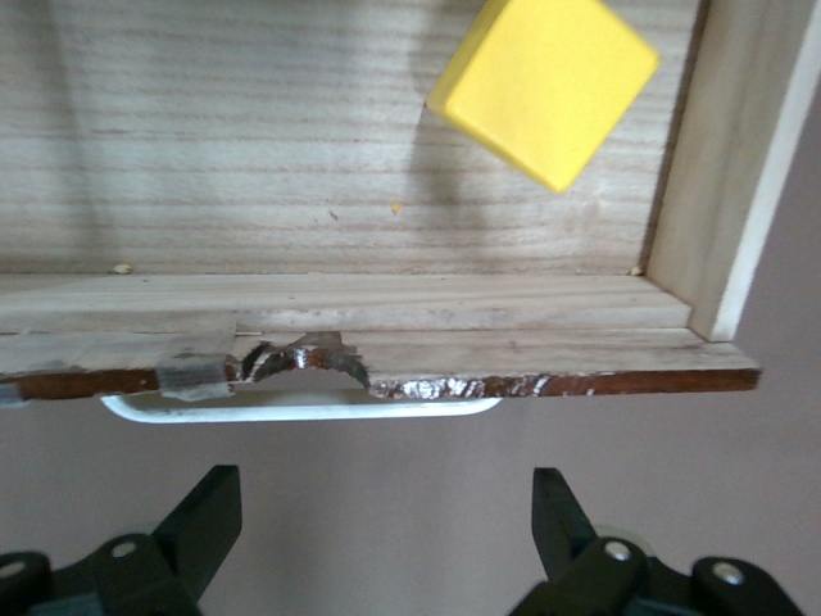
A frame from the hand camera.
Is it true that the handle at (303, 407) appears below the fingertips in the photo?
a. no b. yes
a. no
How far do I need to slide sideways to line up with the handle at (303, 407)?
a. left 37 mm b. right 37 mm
a. left 37 mm
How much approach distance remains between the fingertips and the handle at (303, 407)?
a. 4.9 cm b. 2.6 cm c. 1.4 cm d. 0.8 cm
a. 4.9 cm
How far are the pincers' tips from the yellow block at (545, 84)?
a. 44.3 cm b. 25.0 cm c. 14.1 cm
c. 14.1 cm
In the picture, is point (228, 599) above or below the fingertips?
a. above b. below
b. below
